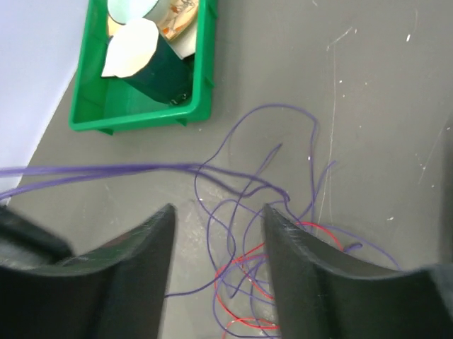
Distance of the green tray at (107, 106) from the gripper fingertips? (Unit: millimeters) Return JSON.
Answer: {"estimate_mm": 442}
